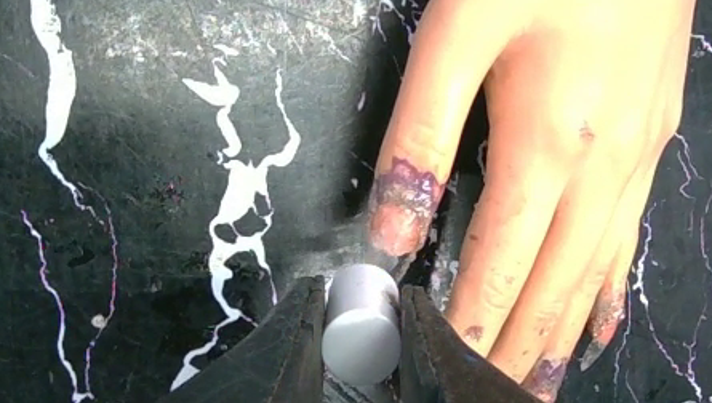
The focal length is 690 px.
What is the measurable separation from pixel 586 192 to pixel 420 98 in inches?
1.95

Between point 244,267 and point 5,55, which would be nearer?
point 5,55

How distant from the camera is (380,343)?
13.8cm

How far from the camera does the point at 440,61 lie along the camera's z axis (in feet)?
0.531

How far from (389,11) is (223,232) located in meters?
0.074

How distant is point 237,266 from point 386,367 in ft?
0.196

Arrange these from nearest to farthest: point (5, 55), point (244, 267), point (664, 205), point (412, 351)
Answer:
point (412, 351)
point (5, 55)
point (244, 267)
point (664, 205)

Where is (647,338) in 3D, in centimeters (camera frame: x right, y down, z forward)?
(9.8, 4.6, 22.8)

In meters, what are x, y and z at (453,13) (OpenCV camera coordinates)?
(0.023, -0.043, 0.161)

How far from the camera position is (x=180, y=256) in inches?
7.01

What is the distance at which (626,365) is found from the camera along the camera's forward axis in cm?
22.7

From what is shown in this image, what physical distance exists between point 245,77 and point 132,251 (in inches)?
2.07

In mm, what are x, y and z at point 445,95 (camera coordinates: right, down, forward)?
(21, -25, 163)

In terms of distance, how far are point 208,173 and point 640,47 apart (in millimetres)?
112

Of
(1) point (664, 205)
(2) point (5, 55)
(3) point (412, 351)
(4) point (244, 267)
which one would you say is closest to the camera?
(3) point (412, 351)

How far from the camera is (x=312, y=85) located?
18.4 cm

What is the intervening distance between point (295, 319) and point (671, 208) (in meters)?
0.158

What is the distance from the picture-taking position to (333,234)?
0.623ft

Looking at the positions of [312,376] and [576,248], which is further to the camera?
[576,248]

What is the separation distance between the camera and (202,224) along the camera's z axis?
179 mm

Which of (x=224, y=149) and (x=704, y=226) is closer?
(x=224, y=149)

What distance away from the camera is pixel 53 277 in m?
0.169

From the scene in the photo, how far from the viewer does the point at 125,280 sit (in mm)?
175
